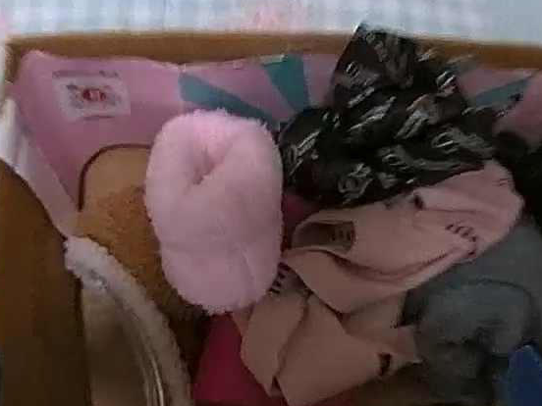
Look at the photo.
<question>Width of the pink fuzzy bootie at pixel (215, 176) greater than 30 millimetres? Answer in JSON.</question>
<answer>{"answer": true}</answer>
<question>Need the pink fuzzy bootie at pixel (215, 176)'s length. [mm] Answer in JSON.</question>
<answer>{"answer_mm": 73}</answer>
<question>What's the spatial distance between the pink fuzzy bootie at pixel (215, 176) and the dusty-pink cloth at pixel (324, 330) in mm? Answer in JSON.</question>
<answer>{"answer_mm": 77}</answer>
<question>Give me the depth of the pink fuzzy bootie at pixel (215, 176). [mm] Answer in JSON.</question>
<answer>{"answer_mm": 210}</answer>
